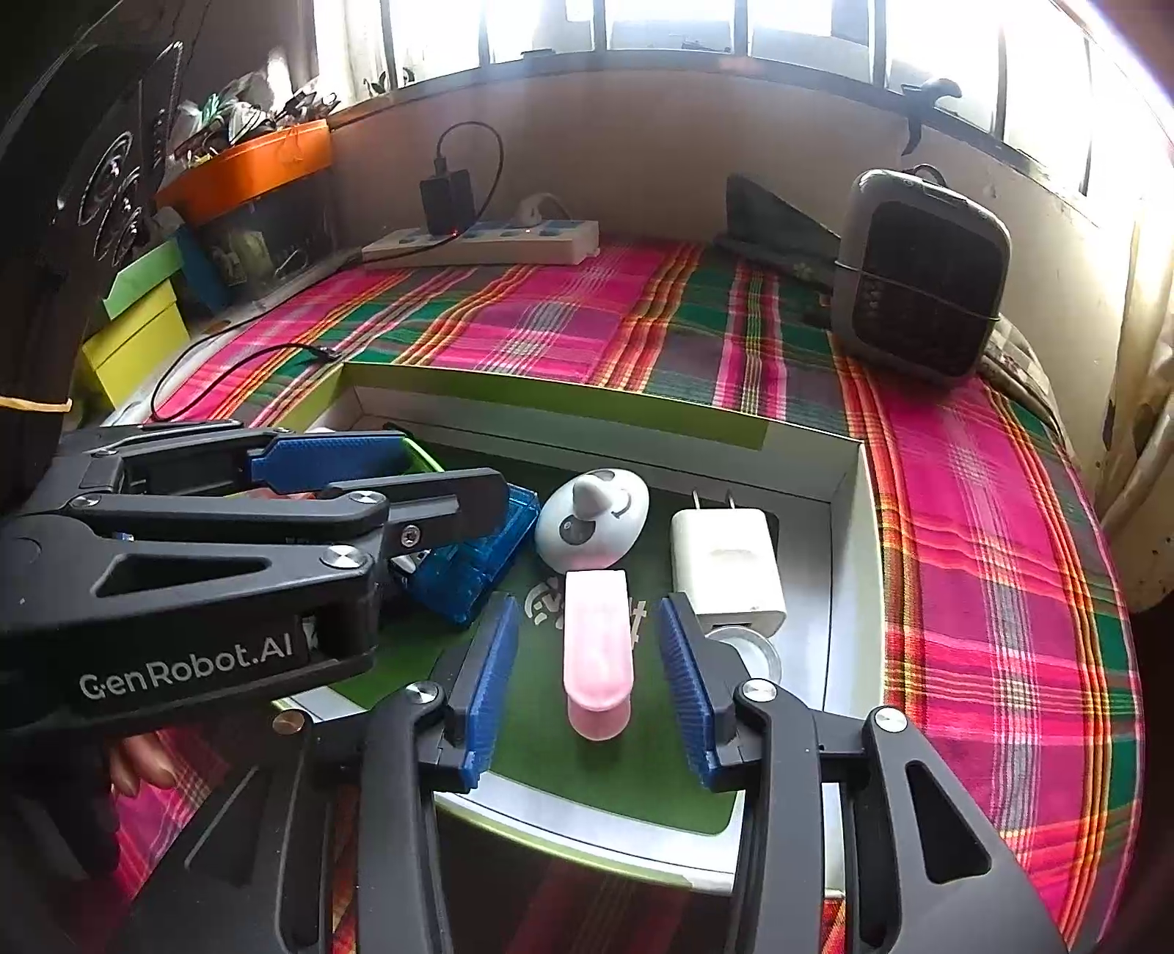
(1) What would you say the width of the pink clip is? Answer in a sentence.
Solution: For the pink clip, the width is 0.017 meters.
